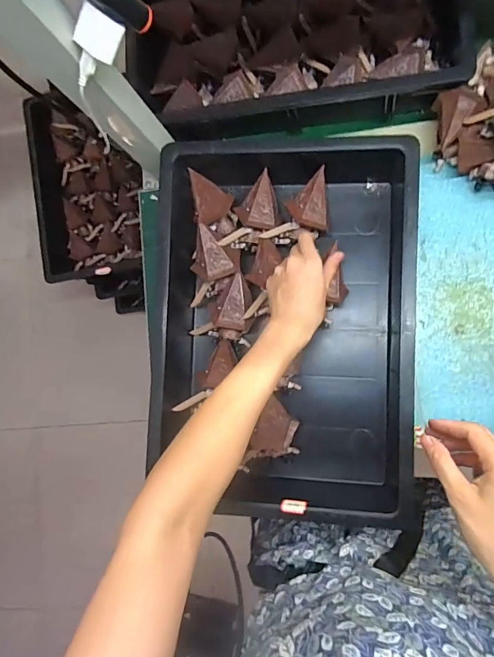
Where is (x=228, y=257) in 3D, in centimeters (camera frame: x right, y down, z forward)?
(-2.0, -9.2, 54.0)

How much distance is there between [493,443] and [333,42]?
1.773 feet

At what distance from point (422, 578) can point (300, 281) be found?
326 mm

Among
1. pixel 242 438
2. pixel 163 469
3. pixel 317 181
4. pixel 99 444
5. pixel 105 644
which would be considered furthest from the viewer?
pixel 99 444

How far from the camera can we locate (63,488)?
1.545m

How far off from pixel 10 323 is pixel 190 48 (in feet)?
4.358

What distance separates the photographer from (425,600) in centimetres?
29.6

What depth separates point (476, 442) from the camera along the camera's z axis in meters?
0.324

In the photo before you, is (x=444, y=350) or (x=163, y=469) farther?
(x=444, y=350)

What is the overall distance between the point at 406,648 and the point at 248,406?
21.4cm

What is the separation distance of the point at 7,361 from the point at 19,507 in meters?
0.511

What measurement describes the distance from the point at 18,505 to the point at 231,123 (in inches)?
58.92

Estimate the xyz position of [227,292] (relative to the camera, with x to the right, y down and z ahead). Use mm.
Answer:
(-22, -47, 543)

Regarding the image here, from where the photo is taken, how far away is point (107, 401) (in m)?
1.594

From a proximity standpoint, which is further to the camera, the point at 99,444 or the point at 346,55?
the point at 99,444

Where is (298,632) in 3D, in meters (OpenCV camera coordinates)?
(0.037, 0.205, 0.276)

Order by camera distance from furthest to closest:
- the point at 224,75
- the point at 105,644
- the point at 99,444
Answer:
the point at 99,444
the point at 224,75
the point at 105,644

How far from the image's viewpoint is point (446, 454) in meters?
0.334

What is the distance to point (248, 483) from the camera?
0.546 m

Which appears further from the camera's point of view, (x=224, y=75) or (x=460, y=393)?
(x=224, y=75)

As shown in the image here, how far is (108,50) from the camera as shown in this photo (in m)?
0.364

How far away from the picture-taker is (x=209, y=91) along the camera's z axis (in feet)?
2.014

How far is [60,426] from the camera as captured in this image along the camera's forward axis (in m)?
1.568
